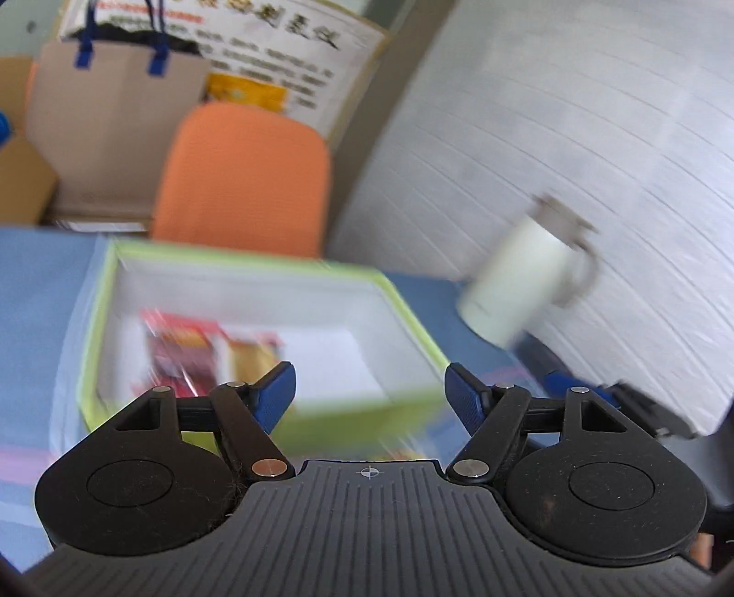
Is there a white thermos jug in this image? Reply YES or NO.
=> YES
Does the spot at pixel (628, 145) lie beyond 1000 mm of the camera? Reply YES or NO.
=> NO
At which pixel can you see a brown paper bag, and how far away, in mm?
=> (106, 120), 475 mm
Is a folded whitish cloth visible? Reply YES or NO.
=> NO
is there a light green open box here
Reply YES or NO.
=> YES
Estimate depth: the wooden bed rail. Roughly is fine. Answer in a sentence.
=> I can't answer that: there isn't a wooden bed rail in the photo.
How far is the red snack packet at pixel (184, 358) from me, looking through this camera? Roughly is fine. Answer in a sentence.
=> I'd estimate 250 mm.
